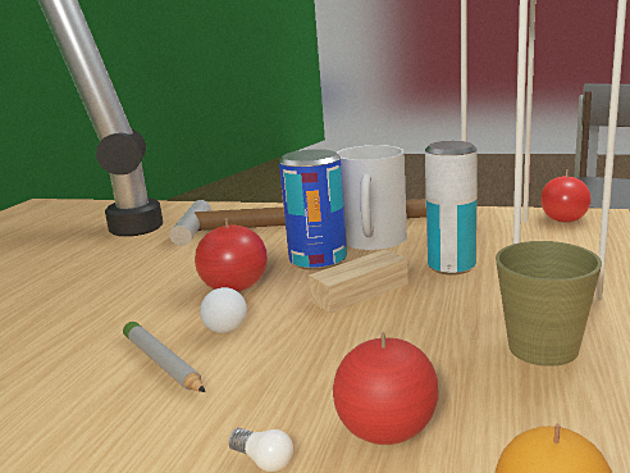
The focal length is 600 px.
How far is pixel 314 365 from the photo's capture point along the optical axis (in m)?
0.48

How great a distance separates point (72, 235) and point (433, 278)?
50.3 centimetres

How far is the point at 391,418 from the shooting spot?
35.7 centimetres

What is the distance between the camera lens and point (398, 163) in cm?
68.7

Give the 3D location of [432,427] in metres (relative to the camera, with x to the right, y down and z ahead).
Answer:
(0.078, 0.127, 0.397)

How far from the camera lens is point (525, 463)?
0.29m

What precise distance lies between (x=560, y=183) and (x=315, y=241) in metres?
0.32

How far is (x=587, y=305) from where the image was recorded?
428mm

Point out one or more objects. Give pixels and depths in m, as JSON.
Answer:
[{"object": "can", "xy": [451, 207], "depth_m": 0.591}, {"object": "ball", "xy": [223, 310], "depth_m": 0.529}, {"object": "bulb", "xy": [263, 448], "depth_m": 0.368}, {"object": "block", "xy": [357, 281], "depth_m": 0.573}]

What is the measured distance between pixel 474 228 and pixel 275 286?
214 millimetres

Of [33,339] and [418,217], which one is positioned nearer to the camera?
[33,339]

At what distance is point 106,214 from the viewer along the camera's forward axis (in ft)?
2.71

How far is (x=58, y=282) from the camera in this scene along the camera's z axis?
69.9 centimetres

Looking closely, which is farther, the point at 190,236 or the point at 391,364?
the point at 190,236

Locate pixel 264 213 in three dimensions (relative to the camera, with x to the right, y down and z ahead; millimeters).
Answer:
(-64, -31, 805)

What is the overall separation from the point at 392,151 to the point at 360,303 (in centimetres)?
23.3

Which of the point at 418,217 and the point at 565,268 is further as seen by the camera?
the point at 418,217

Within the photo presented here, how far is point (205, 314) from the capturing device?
1.751ft
